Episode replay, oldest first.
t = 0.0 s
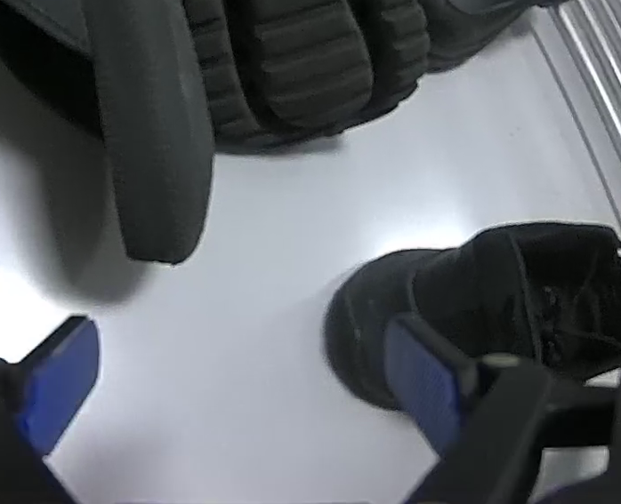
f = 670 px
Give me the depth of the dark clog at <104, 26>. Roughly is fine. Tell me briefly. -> Depth: 22 centimetres.
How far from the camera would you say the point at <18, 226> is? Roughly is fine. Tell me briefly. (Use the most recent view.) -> Around 28 centimetres.
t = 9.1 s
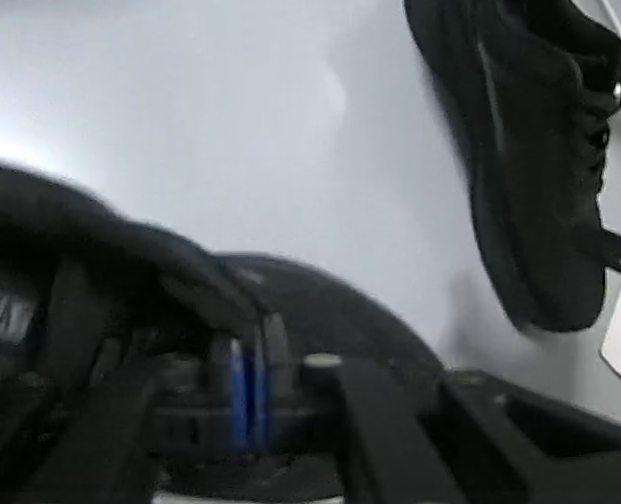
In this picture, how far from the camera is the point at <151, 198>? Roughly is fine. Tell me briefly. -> It's about 33 centimetres away.
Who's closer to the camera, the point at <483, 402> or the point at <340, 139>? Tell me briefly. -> I'd say the point at <483, 402>.
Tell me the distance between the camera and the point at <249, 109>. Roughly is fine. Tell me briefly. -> About 37 centimetres.
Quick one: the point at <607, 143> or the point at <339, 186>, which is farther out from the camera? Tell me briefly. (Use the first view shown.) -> The point at <607, 143> is deeper.
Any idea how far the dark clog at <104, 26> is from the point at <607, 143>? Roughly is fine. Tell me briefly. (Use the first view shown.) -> About 56 centimetres, straight-line.
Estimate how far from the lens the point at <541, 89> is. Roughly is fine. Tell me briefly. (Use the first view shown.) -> Its depth is about 58 centimetres.
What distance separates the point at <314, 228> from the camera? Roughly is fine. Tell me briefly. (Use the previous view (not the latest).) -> 38 centimetres.
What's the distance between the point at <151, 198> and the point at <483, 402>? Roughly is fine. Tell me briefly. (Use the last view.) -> It comes to 27 centimetres.
